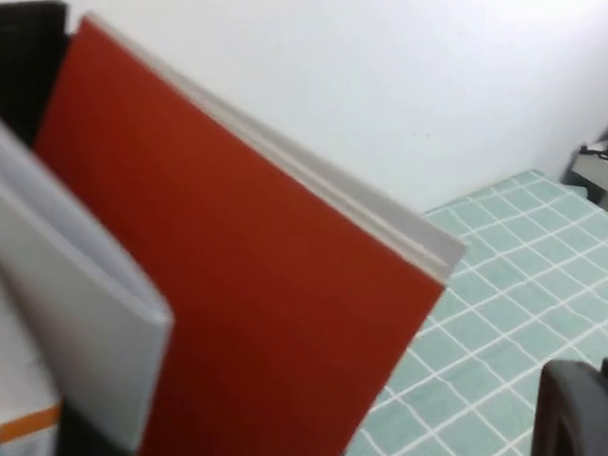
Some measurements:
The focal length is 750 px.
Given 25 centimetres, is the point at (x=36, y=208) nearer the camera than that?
Yes
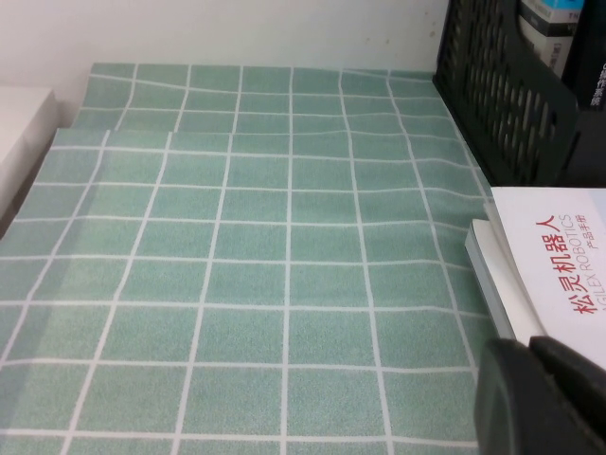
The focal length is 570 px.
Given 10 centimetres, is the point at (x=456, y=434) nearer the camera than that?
No
